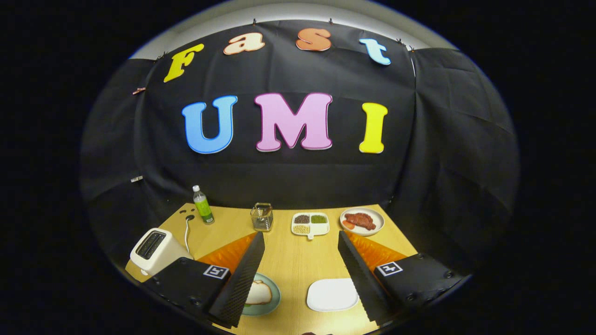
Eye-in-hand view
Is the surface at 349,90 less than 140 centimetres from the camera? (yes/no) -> Yes
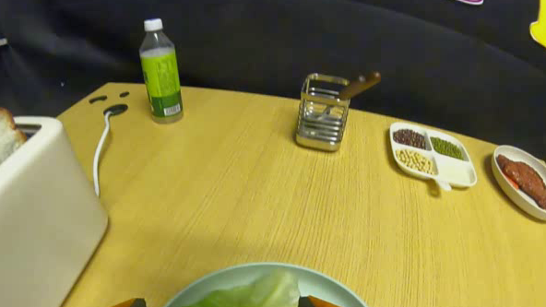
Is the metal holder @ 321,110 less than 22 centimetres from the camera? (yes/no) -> No
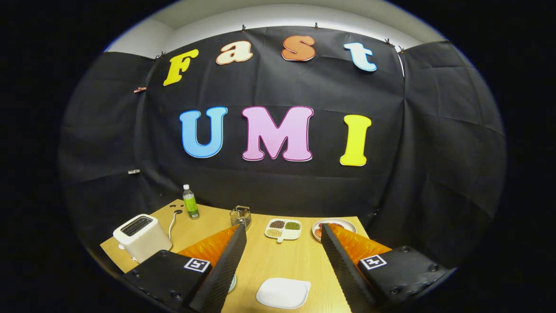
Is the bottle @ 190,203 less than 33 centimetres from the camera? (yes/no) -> No
